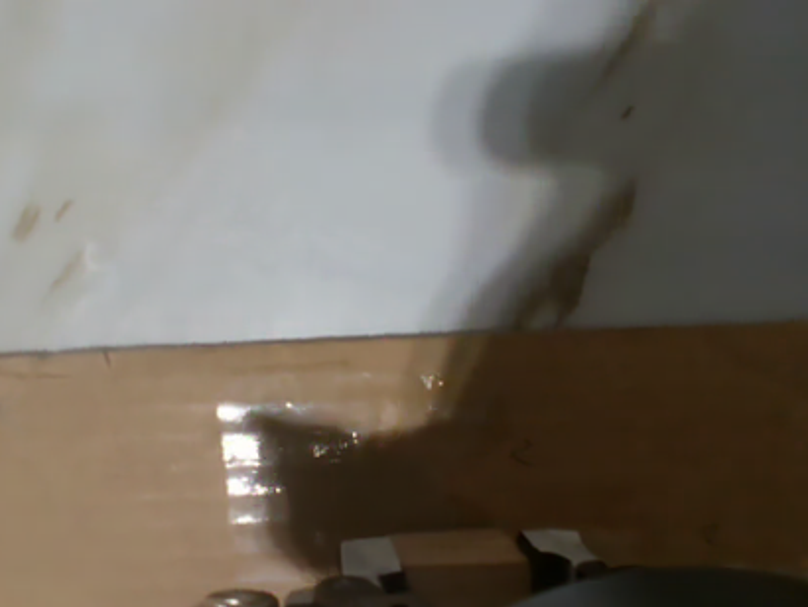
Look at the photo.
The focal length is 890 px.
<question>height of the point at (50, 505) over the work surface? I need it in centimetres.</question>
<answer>0.0 cm</answer>
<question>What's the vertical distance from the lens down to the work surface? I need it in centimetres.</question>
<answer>23.7 cm</answer>
